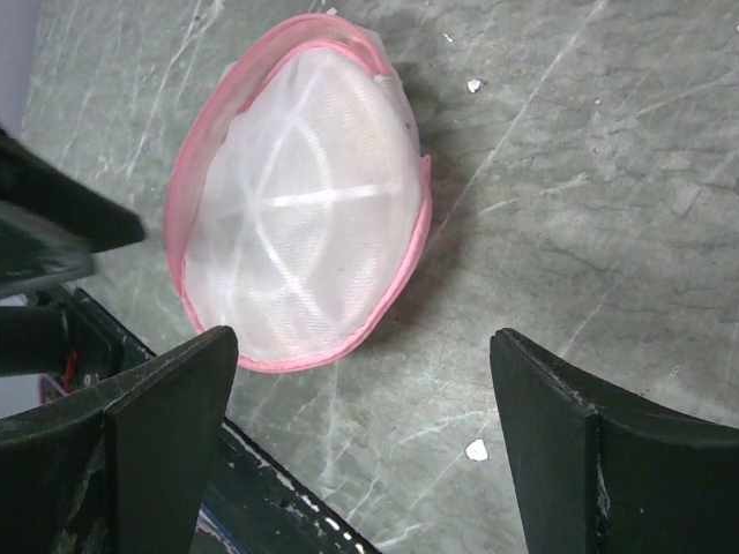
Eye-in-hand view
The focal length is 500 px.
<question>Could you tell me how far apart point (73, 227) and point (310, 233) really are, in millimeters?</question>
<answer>120 millimeters.</answer>
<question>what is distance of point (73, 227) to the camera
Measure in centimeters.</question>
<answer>24.3 centimeters.</answer>
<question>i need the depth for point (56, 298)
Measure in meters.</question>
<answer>0.495 meters.</answer>
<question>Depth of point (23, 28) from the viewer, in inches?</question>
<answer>23.7 inches.</answer>
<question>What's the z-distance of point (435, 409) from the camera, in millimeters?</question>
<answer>227 millimeters.</answer>
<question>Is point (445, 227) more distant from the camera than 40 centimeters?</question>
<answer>No.</answer>
